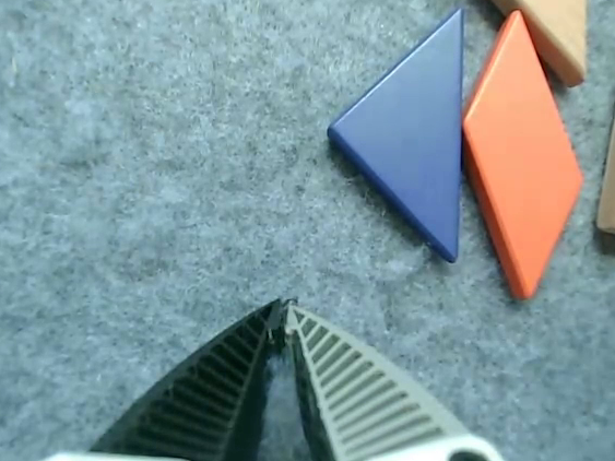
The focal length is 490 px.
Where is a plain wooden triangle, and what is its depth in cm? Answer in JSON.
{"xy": [548, 16], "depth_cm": 12.7}
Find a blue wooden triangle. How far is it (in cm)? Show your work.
Position in the image: (411, 143)
Endpoints: (328, 133), (461, 135)
Span in pixels = sqrt((461 - 328)**2 + (135 - 133)**2) = 133 px
Real span ~ 3.4 cm
Depth = focal length * real span / span in pixels = 490 * 3.4 / 133 = 12.5 cm
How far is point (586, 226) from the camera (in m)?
0.136
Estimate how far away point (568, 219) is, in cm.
13.6
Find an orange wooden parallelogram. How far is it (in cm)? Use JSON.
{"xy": [521, 160], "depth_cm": 12.7}
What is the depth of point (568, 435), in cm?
13.3
